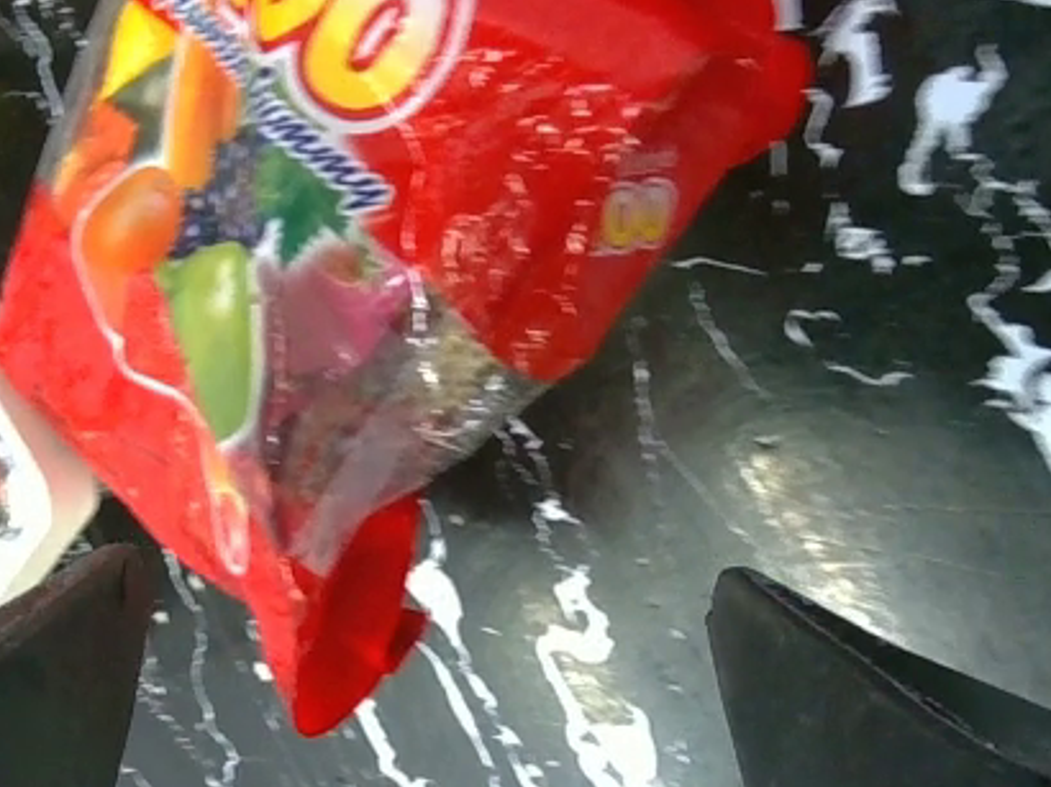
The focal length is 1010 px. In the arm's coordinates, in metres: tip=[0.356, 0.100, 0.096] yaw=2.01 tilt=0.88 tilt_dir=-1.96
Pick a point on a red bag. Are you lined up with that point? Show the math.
Red bag: at (370, 170)
Going straight down, the gripper lands at: (673, 470)
Offset right in the picture: about -0.016 m
Offset up in the picture: about 0.060 m
Picture right, in the arm's axes = (cos(yaw), sin(yaw)) = (cos(2.01), sin(2.01)) = (-0.425, 0.905)
Picture up, in the arm's axes = (-sin(yaw), cos(yaw)) = (-0.905, -0.425)
Move = offset right * picture right + offset up * picture up = -0.016 * (-0.425, 0.905) + 0.060 * (-0.905, -0.425) = (-0.048, -0.040) m
Goal = tip + move = (0.356, 0.100) + (-0.048, -0.040) = (0.308, 0.060) m
Distance to move = sqrt((-0.048)^2 + (-0.040)^2) = 0.062 m
Lined up (within 0.02 m)? 0.062 >= 0.02, so no
